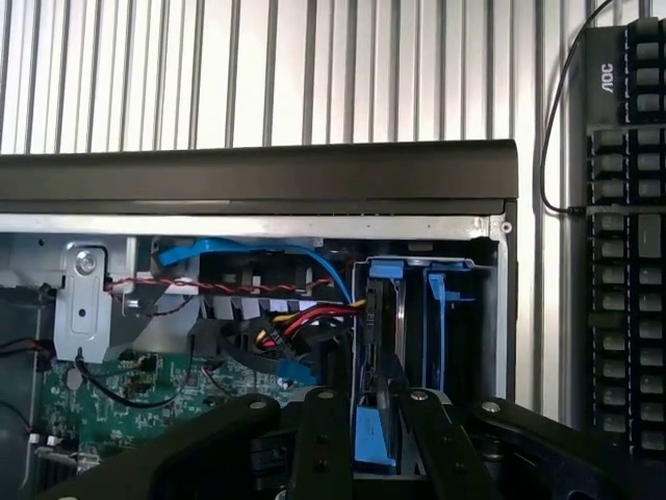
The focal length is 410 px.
Question: Would the black keyboard at (625, 230) be farther from the viewpoint than the disk at (377, 344)? Answer yes or no.
Answer: yes

Question: is the spot at pixel (78, 338) nearer to camera compared to the spot at pixel (66, 44)
Answer yes or no.
Answer: yes

Question: Is the spot at pixel (369, 291) more in the foreground than the spot at pixel (18, 41)? Answer yes or no.
Answer: yes

